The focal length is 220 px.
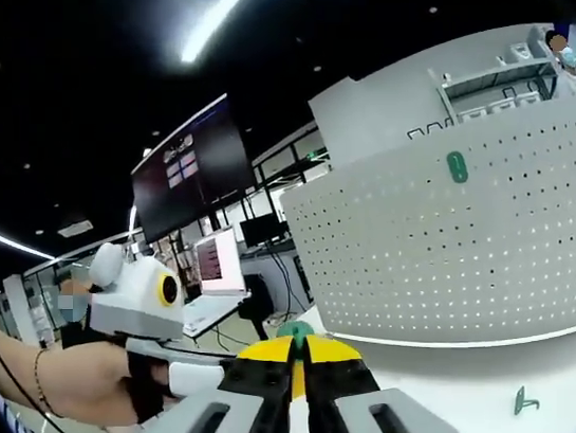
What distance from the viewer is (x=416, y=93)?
206.7 cm

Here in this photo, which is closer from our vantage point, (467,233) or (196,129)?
(467,233)

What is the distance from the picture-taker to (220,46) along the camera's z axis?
5.666 feet

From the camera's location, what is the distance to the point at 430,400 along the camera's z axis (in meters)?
0.193

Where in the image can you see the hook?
(523,400)

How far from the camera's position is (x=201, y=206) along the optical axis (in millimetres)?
707

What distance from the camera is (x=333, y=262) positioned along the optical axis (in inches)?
17.59

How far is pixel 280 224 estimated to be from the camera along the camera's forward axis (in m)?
3.334

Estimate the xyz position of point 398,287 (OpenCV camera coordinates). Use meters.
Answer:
(0.197, 0.124, 0.348)

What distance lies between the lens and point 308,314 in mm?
679

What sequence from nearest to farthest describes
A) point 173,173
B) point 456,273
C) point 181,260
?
point 456,273 → point 173,173 → point 181,260

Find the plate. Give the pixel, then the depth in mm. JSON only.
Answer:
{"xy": [451, 247], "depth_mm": 268}

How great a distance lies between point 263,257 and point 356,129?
2021 mm

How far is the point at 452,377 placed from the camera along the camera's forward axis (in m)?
0.211

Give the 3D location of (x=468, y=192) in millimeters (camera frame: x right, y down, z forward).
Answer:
(250, -39, 235)

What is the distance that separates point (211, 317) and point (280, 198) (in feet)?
1.431

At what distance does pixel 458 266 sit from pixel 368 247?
0.543 ft

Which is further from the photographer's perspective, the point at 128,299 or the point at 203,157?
the point at 203,157

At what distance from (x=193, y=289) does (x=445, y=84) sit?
496.6cm
